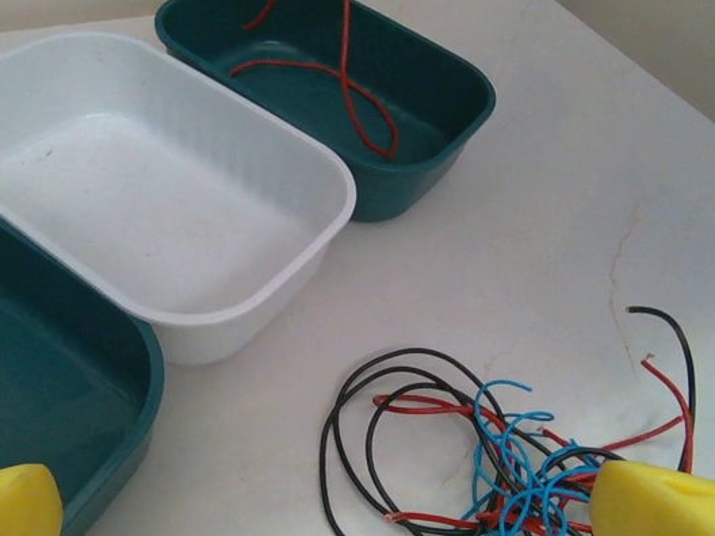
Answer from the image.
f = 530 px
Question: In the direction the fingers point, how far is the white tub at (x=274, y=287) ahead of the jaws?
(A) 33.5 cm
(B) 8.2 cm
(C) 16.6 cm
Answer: (C)

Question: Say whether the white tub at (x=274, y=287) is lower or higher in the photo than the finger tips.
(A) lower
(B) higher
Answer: (B)

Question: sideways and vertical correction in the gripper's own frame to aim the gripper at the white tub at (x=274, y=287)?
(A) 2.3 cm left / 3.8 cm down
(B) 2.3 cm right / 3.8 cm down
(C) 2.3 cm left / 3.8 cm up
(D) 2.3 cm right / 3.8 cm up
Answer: (A)

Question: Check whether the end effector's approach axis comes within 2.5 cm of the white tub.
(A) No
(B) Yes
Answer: (A)

